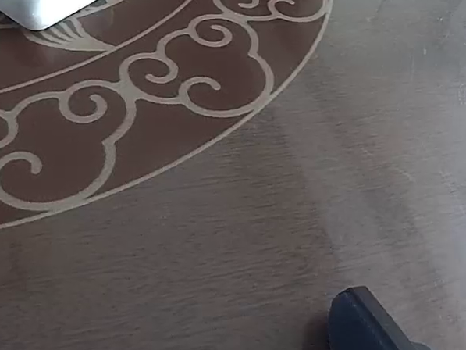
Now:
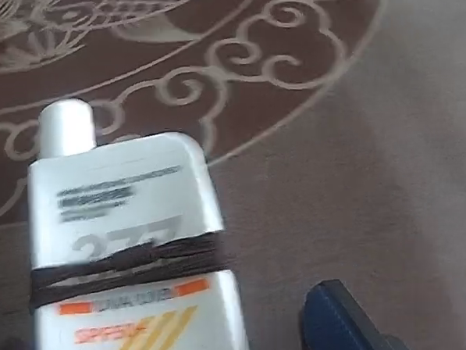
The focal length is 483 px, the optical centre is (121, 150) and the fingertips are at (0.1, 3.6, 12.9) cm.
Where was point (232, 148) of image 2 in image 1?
[133, 177]
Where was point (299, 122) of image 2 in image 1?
[211, 154]
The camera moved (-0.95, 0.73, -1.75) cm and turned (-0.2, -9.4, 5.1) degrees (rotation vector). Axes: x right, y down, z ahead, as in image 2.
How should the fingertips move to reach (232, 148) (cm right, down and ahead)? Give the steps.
In image 1: (133, 177)
Lens distortion: small
Without the rotation = (133, 177) rotated by (0.2, 9.4, -5.1) degrees = (216, 171)
Parallax in y = 171 - 148 = 23 px
Pixels from centre = 171 - 150 = 21 px
Depth = (focal length * move down - pixels from centre * move ahead) / parallax = (483 * 0.73 - 21 * (-1.75)) / 23 = (352.59 - (-36.75)) / 23 = 389.34 / 23 = 16.9 cm
Right of the camera = (x - centre x) * depth / focal length = (232 - 121) * 16.9 / 483 = 3.9 cm
Down from the camera = (y - centre y) * depth / focal length = (148 - 150) * 16.9 / 483 = -0.1 cm
Offset = (right, down, depth) - fingertips = (3.9, -0.1, 16.9) - (0.1, 3.6, 12.9) = (3.8, -3.7, 4.0) cm
Is that point where the fingertips would close? no
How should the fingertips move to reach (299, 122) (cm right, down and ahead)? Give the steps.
In image 1: (211, 154)
Lens distortion: too large to triangulate
Depth by eye ~ 16.4 cm
Right of the camera ~ 6.3 cm
Down from the camera ~ -1.0 cm
Offset = (right, down, depth) - fingertips = (6.3, -1.0, 16.4) - (0.1, 3.6, 12.9) = (6.2, -4.6, 3.5) cm
Is that point where the fingertips would close? no
